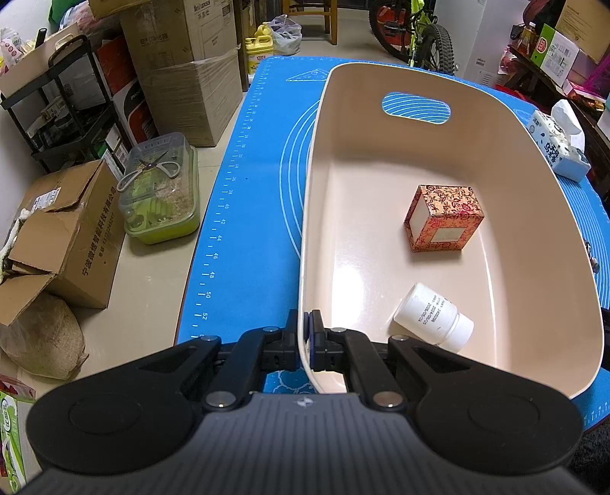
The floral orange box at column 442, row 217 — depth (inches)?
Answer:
8.3 inches
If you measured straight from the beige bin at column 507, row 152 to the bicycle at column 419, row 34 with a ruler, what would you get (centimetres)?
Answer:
96.9 centimetres
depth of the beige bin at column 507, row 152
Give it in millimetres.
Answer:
223 millimetres
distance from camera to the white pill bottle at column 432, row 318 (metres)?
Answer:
0.186 metres
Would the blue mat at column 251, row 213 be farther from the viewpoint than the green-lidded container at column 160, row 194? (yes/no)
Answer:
no
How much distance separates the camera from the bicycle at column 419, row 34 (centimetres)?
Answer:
80.8 centimetres
